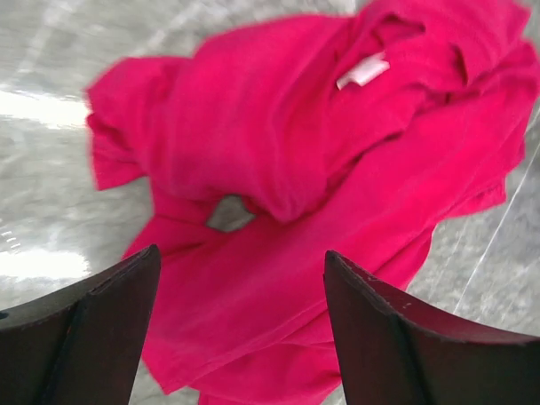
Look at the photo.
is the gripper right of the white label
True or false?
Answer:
false
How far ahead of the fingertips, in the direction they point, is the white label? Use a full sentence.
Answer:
Projected onto the approach axis, the distance from the fingertips to the white label comes to 14.4 centimeters.
